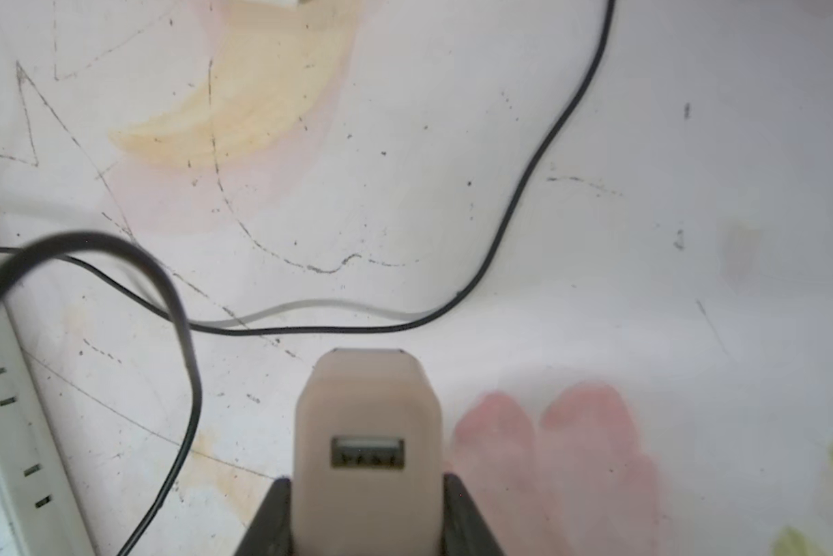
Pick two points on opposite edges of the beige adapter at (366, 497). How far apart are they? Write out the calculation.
Real size ≈ 2.6 cm
Endpoints: (291, 496), (442, 499)
Apparent size = √((442 - 291)² + (499 - 496)²) = 151 px
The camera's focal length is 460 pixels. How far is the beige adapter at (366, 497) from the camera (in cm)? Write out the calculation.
Distance from the camera = focal length · real size / apparent size = 460 · 2.6 / 151 = 7.9 cm
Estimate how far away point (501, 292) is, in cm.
17.6
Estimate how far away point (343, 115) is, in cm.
19.1
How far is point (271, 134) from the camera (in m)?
0.195
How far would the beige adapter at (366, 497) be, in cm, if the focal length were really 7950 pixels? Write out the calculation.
Distance from the camera = focal length · real size / apparent size = 7950 · 2.6 / 151 = 136.9 cm
